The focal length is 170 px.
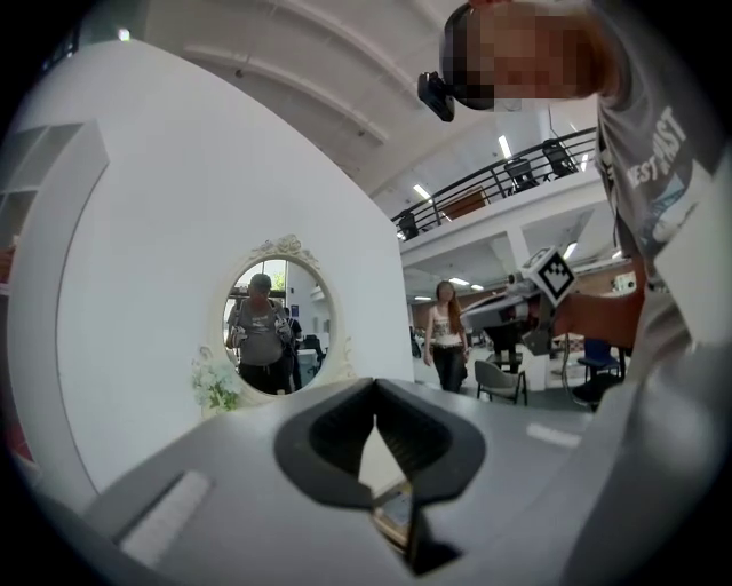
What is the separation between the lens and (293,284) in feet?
2.35

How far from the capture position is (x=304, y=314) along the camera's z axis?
28.94 inches

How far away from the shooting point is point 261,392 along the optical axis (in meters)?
0.54

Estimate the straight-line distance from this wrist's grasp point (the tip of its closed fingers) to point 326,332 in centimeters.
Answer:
71.8

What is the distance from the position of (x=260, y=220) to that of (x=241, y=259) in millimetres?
198

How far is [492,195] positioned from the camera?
7.963 ft

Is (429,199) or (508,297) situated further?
(429,199)

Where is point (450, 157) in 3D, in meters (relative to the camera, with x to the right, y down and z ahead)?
(2.159, -3.617, 3.592)

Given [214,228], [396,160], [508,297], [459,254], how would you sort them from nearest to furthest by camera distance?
[508,297], [214,228], [459,254], [396,160]

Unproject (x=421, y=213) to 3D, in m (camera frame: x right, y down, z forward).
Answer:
(1.201, -1.825, 3.590)

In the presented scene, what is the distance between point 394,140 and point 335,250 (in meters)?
4.79

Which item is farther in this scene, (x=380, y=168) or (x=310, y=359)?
(x=380, y=168)

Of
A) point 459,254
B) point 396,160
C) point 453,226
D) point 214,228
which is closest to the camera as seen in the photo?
point 214,228

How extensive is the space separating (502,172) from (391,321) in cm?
347.4

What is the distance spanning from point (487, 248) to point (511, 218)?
3.616 feet

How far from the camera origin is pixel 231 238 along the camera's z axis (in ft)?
1.82

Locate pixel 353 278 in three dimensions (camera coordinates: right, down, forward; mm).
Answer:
(-78, -86, 946)

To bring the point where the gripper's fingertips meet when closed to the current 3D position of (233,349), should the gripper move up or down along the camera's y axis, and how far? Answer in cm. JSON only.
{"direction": "down", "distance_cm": 14.5}

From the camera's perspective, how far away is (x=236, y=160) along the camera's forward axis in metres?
0.58

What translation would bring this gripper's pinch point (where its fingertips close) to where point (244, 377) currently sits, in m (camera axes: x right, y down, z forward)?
(-0.457, 0.247, 0.402)

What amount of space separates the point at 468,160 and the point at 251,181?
5393 mm

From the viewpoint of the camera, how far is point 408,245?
3.49 m

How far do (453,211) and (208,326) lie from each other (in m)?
3.76

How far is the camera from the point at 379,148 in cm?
386.4

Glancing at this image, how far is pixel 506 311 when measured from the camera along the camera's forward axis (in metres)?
0.22

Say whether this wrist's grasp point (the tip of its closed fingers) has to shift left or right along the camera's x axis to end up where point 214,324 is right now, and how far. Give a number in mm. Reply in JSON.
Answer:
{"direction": "left", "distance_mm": 534}
